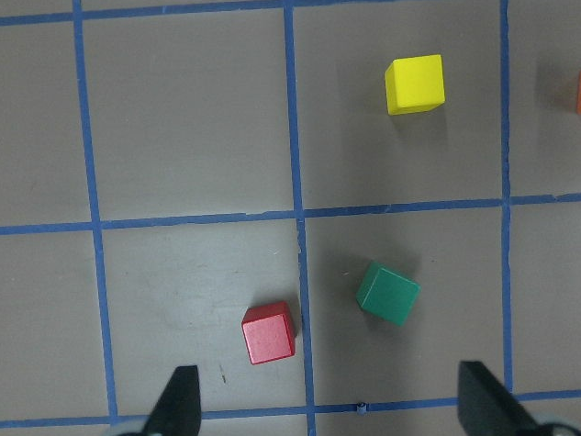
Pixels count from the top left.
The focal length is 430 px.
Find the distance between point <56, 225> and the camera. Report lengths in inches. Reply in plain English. Point <56, 225> lies at roughly 20.0 in from the camera.
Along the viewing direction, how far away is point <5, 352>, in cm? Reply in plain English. Along the camera's viewing axis, point <5, 352> is 52.8 cm out.
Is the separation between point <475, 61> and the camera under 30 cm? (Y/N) N
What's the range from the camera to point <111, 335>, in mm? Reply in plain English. The camera is separated from point <111, 335> by 523 mm.
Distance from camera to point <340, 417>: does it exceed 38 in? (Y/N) N
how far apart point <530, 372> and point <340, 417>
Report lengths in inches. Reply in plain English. The direct distance between point <530, 372> and point <340, 417> works out to 9.4 in.
